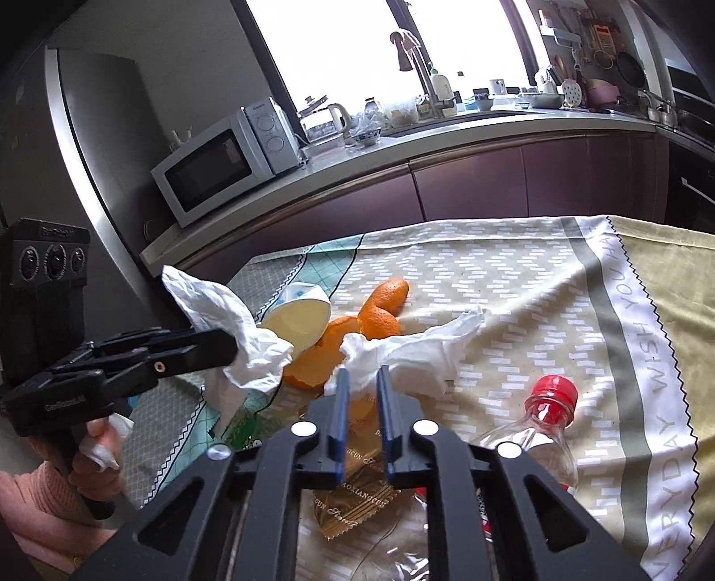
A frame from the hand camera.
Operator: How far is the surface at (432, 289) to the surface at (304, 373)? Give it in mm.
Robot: 145 mm
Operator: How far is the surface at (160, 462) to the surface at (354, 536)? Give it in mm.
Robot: 221 mm
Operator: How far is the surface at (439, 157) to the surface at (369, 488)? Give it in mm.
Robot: 675 mm
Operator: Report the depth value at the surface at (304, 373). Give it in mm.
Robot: 207 mm
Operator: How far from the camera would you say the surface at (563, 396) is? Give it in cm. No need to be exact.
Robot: 11 cm
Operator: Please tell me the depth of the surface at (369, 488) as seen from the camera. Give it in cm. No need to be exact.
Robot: 13 cm
